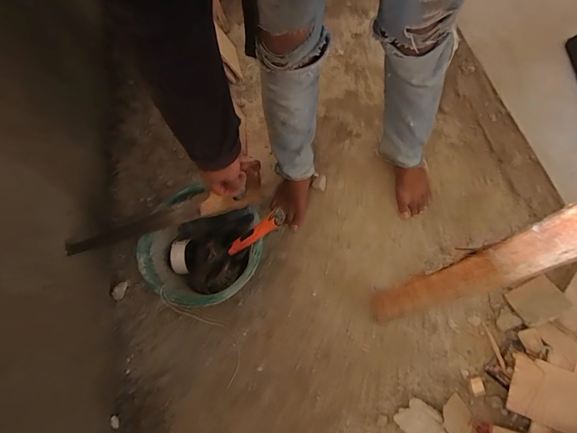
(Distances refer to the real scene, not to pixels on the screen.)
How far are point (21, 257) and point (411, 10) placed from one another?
80.6 centimetres

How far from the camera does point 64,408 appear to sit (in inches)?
26.80

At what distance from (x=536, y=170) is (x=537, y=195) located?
7.6 cm

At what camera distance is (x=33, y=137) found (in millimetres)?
732

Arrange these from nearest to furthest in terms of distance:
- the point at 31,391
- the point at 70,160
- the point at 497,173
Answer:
the point at 31,391
the point at 70,160
the point at 497,173

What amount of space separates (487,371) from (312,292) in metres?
0.432

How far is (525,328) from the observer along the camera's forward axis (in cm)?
77.5

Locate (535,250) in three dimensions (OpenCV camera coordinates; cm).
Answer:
(30.2, 4.1, 41.4)

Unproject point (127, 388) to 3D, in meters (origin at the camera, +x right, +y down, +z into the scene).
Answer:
(-0.377, 0.404, 0.795)

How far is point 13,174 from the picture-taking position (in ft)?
2.141

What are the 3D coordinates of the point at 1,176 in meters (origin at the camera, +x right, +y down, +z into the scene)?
(-0.523, -0.073, 0.619)

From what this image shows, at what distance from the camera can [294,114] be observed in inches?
27.77

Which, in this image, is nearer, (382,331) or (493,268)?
(493,268)

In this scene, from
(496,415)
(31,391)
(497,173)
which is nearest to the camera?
(31,391)

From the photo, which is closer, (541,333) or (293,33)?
(293,33)

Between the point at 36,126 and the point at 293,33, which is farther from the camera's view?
the point at 36,126

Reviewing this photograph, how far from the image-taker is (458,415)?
713 millimetres

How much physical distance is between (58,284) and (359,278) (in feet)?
2.223

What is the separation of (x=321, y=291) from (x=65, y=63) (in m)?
0.911

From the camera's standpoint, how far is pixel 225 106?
0.492 metres

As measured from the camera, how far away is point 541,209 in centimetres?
87.9

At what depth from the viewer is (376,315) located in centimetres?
81.7

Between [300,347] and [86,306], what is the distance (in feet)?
1.641
